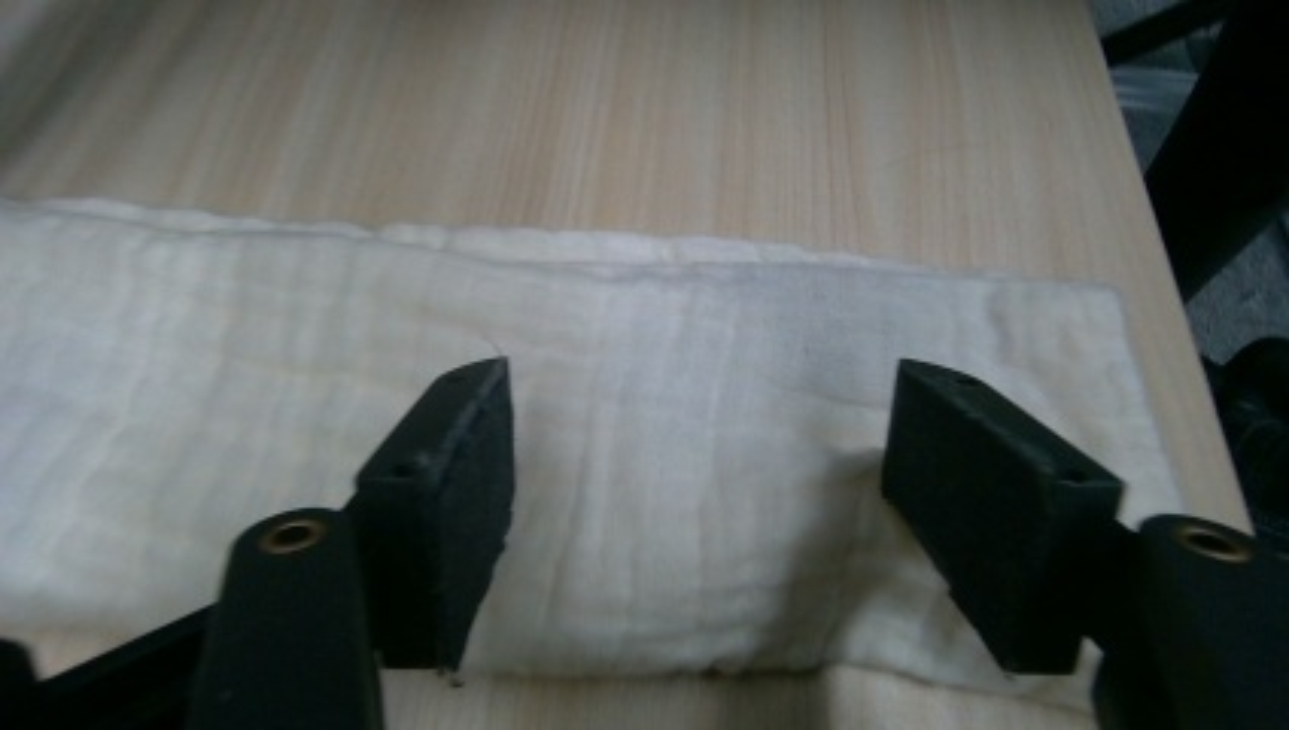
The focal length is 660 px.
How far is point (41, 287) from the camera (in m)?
0.135
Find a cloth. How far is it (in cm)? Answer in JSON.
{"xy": [226, 348], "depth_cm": 13.0}
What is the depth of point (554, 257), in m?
0.143
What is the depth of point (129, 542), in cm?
11.4
